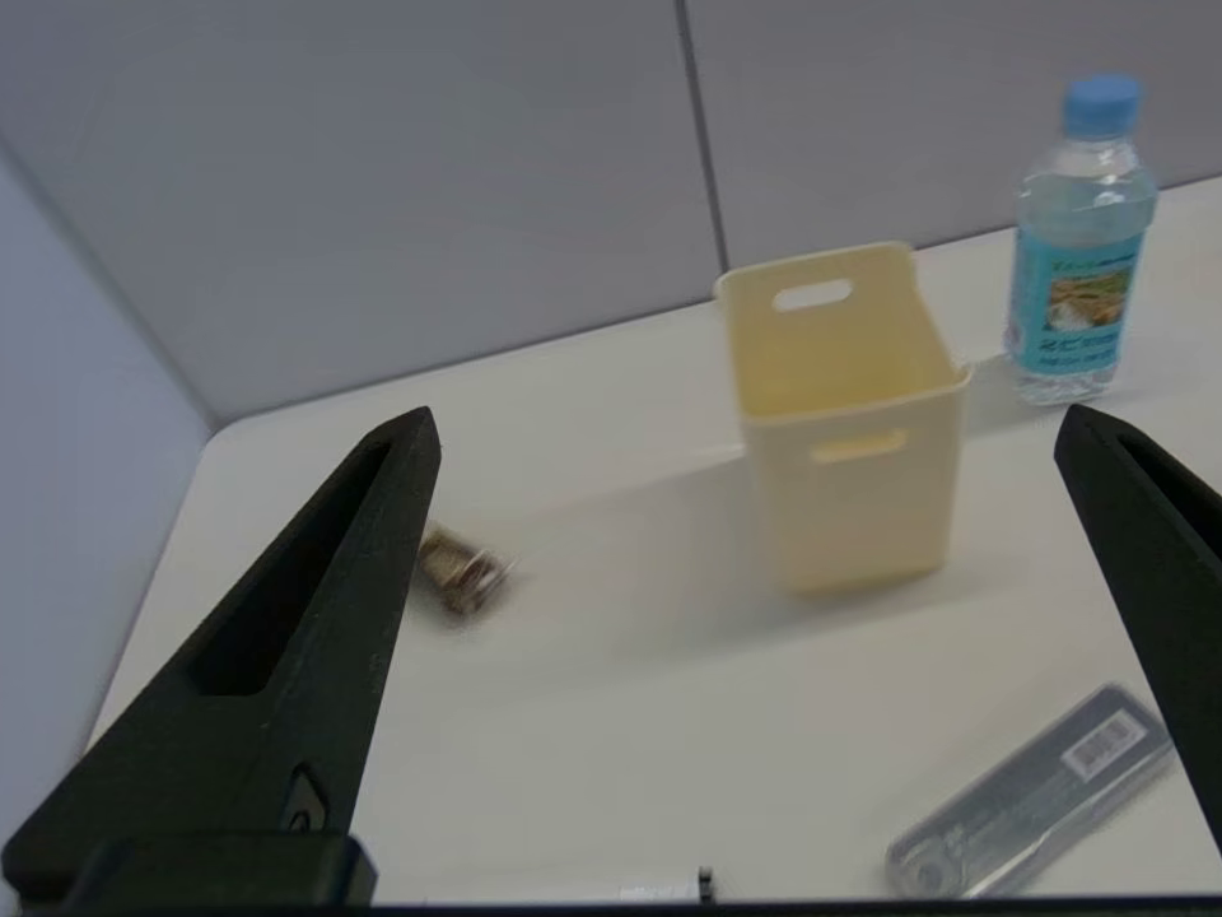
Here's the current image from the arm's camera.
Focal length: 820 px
To grasp the bottle, the gripper must open about 60mm.
From the lens, the bottle is about 393mm away.
The longest measurement of the bottle is around 177mm.
